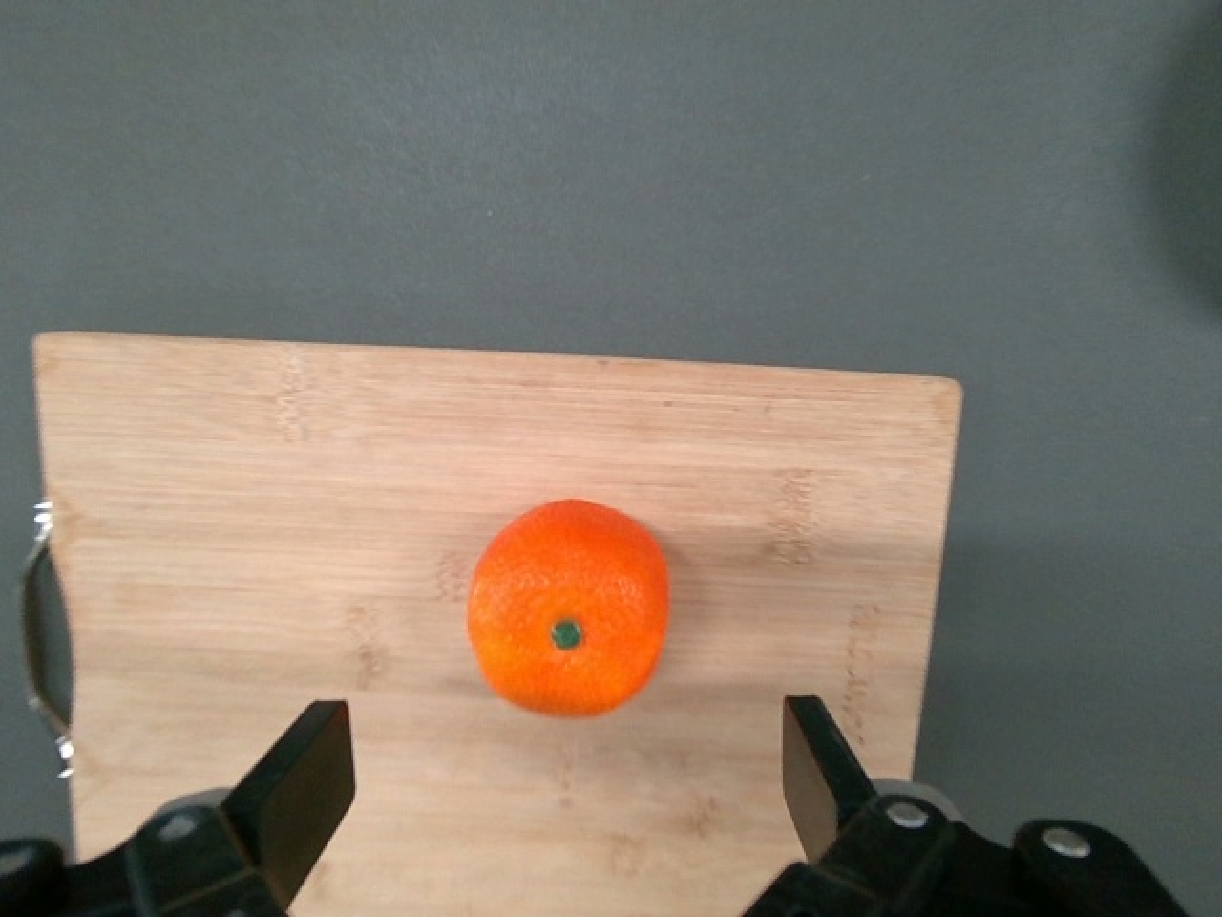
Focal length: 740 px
1. In the robot's view, is the orange @ (569, 583) wider than 0.1 m? True or false?
false
2. Seen from the wrist camera, is moving the orange @ (569, 583) toward the bamboo cutting board @ (277, 511) a move to the right or to the left?
left
